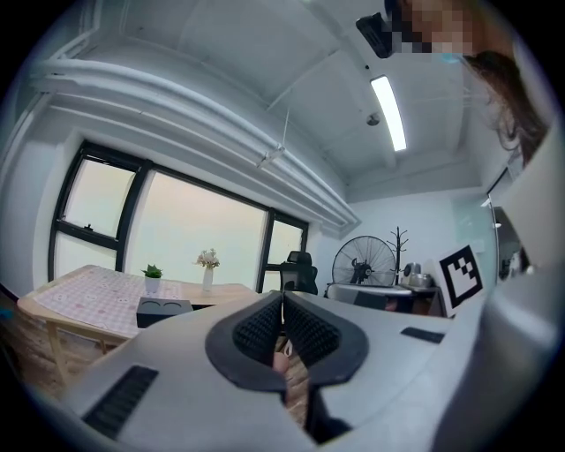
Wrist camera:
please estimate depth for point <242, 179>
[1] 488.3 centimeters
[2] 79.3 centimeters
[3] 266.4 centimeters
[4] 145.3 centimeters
[4] 145.3 centimeters
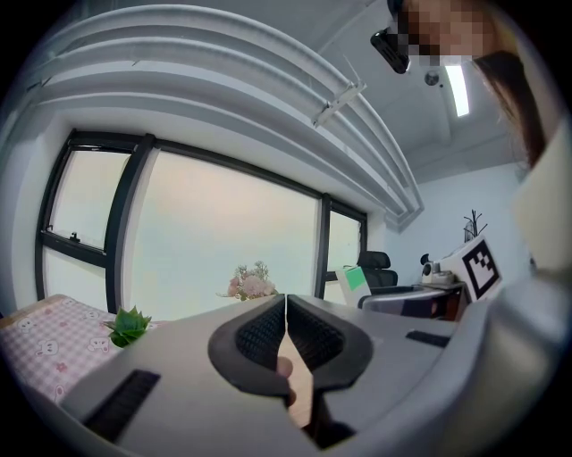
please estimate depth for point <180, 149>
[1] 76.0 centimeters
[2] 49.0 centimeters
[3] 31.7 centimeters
[1] 76.0 centimeters
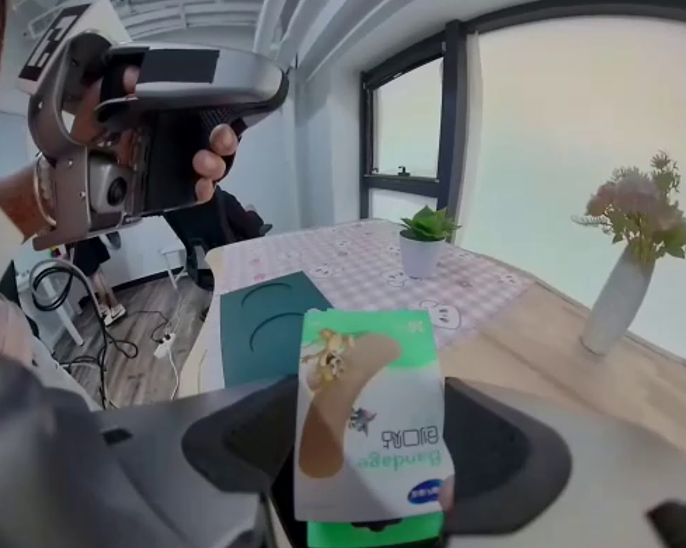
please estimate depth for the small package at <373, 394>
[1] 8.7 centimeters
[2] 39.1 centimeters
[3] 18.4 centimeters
[1] 8.7 centimeters
